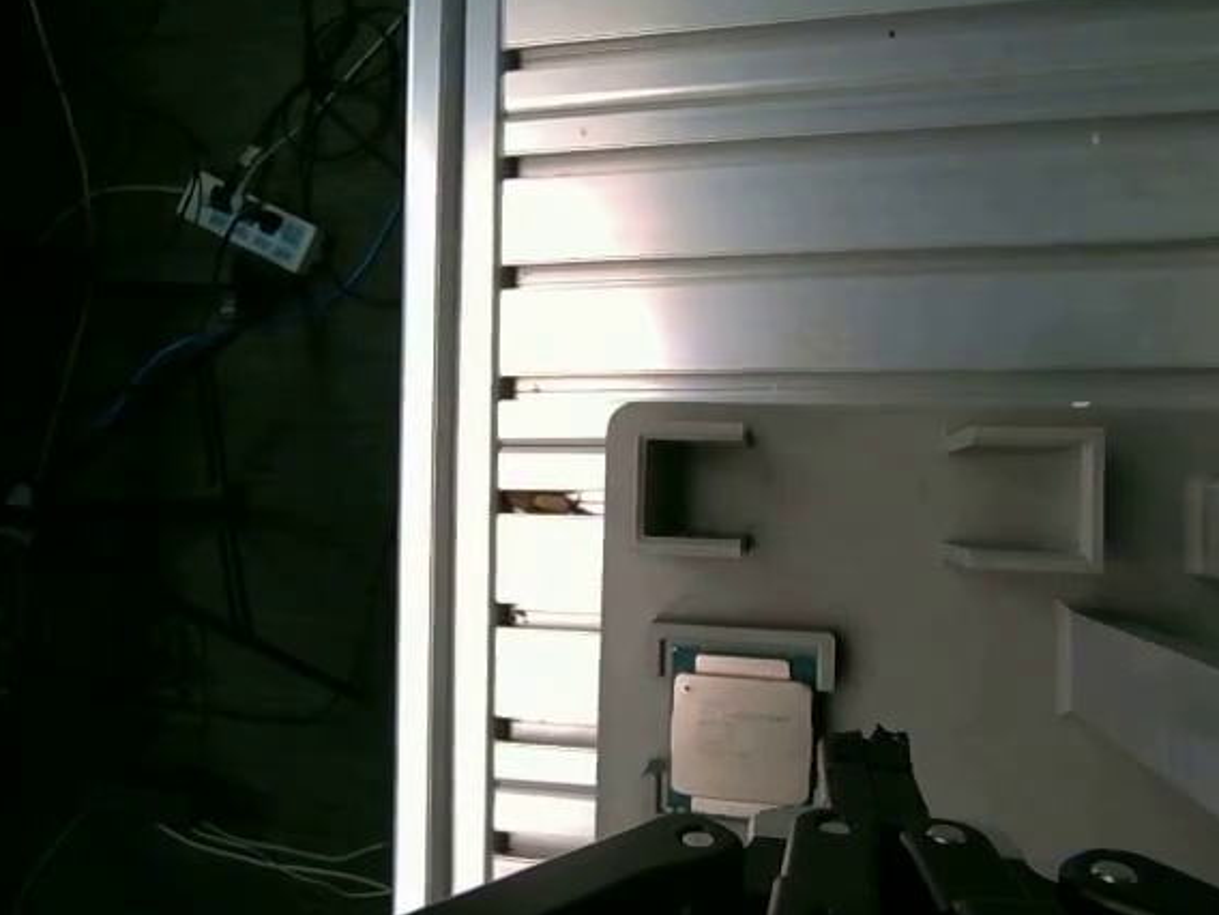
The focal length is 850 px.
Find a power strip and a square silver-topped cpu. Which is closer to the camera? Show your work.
Power strip: at (292, 241), depth ≈ 121.1 cm
Square silver-topped cpu: at (741, 731), depth ≈ 26.4 cm
Depths: 26.4 < 121.1
Closer: square silver-topped cpu
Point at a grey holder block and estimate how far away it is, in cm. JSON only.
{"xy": [1046, 469], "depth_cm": 24.6}
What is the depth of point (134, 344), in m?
1.32
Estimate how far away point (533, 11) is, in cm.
30.1
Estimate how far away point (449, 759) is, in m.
0.31
